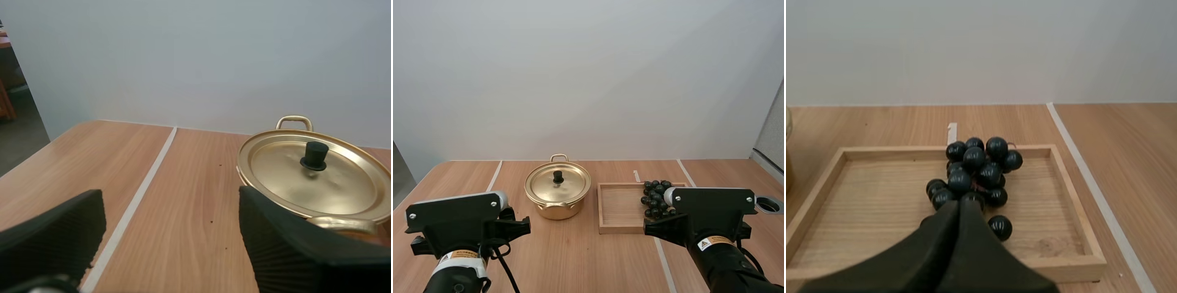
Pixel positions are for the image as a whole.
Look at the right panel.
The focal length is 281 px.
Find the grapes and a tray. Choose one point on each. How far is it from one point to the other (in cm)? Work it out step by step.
Grapes: pixel (976, 166), depth: about 26.3 cm
Tray: pixel (854, 214), depth: about 26.9 cm
Gap in the image plane: about 12.7 cm
Depth gap = 26.9 - 26.3 = 0.6 cm
Total distance = sqrt(gap in the image plane^2 + depth gap^2) = sqrt(12.7^2 + 0.6^2) = 12.7 cm
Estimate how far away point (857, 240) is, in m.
0.245
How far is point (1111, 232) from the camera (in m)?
0.271
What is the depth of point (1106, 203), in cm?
30.4
